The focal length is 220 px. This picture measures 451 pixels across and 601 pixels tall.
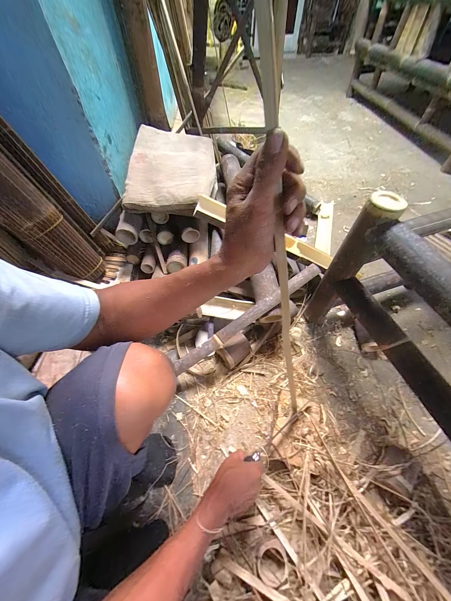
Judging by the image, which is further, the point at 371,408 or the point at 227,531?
the point at 371,408

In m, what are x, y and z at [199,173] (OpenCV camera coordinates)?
(-0.090, -0.437, 0.746)

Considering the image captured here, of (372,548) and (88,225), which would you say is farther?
(88,225)

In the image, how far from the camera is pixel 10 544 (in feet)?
0.535

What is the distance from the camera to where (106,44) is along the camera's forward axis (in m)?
0.635

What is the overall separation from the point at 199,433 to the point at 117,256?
681 mm

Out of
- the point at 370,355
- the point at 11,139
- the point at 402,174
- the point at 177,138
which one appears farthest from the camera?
the point at 402,174

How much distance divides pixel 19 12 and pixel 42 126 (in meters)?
0.214

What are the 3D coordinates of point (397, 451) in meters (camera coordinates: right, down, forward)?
(0.431, 0.379, 0.544)

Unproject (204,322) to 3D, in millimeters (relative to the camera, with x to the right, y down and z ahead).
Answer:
(-73, 78, 767)

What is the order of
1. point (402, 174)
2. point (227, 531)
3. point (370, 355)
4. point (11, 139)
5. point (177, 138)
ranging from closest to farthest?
1. point (227, 531)
2. point (11, 139)
3. point (370, 355)
4. point (177, 138)
5. point (402, 174)

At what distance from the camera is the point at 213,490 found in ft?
1.218

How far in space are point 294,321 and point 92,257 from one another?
738 millimetres

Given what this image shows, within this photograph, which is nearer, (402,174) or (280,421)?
(280,421)

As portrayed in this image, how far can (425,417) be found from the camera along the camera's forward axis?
1.996ft

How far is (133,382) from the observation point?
0.747 ft

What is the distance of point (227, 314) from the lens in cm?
73.0

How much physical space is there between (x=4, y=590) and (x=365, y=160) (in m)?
2.012

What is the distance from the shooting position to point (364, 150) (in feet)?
4.875

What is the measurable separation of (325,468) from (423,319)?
633 mm

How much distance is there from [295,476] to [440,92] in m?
2.117

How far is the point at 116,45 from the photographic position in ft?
2.123

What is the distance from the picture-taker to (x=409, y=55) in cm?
138.4
